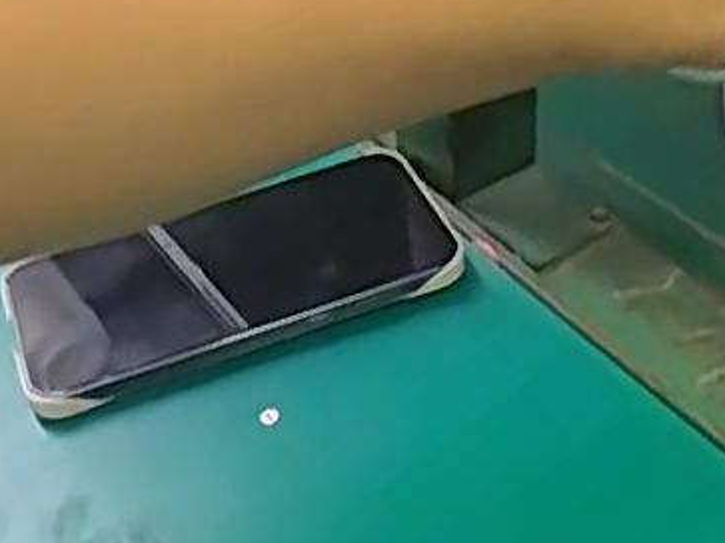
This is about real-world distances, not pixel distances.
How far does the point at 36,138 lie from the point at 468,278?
7.83 inches

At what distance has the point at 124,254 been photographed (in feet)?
1.420

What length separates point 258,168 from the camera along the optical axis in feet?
0.983

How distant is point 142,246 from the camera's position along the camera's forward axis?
43.2cm

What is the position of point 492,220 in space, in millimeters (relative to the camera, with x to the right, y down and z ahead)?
(49, -19, 443)

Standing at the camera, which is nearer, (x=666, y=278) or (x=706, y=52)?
(x=706, y=52)

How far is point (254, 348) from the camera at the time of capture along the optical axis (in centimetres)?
40.4

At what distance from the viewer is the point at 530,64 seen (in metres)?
0.319

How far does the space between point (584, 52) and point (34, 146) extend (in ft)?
0.499

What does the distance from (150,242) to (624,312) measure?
169 millimetres

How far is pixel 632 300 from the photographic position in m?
0.405

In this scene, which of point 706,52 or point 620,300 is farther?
point 620,300

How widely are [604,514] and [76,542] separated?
243mm

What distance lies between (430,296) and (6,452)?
151 mm

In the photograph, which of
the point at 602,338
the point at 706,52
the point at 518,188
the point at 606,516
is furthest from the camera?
the point at 606,516

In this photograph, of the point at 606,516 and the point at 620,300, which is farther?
the point at 606,516

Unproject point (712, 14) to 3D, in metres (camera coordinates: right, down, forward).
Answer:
(0.095, -0.070, 0.322)

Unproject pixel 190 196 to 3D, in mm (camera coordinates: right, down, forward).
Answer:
(-43, -19, 292)

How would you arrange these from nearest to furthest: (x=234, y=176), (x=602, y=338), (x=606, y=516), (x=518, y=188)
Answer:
(x=234, y=176)
(x=602, y=338)
(x=518, y=188)
(x=606, y=516)

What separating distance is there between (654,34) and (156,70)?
140 mm

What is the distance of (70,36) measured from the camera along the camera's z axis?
0.822 feet

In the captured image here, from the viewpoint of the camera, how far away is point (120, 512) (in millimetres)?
366

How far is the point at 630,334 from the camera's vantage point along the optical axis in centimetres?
39.6
